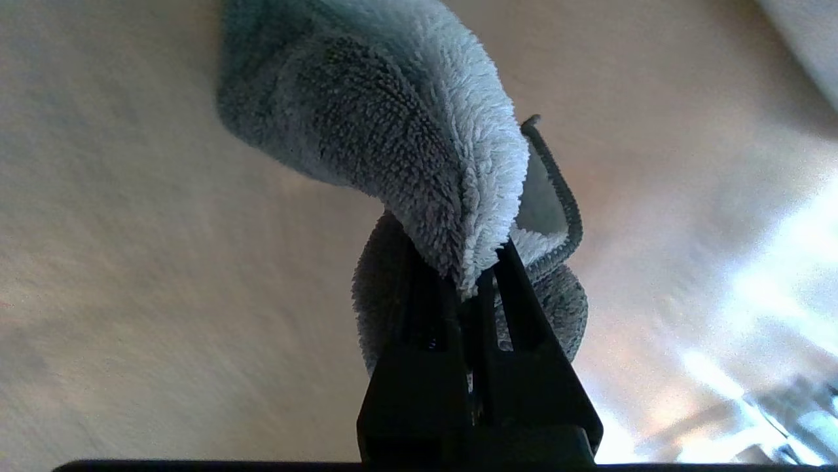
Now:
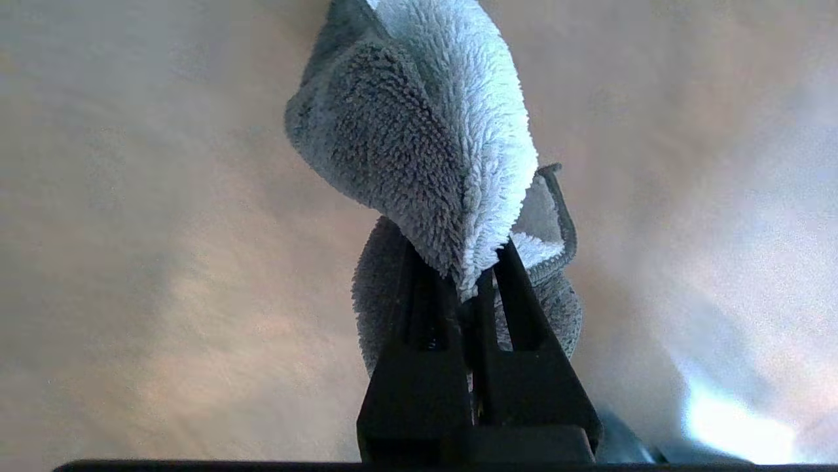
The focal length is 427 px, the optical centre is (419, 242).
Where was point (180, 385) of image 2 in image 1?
out of view
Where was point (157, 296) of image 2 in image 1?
out of view
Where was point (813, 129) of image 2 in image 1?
[610, 252]
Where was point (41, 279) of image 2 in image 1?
out of view
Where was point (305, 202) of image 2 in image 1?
[36, 368]
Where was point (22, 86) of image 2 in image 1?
out of view
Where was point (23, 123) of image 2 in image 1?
out of view
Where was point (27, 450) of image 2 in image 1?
out of view
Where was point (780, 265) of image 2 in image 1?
[589, 354]
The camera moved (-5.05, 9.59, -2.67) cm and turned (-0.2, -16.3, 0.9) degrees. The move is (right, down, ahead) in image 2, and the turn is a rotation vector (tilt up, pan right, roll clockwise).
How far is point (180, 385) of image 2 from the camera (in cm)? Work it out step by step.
Same point in image 1: out of view, so can't triangulate
Depth ≈ 36.8 cm
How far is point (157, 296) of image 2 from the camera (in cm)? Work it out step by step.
Same point in image 1: out of view, so can't triangulate
Depth ≈ 31.5 cm
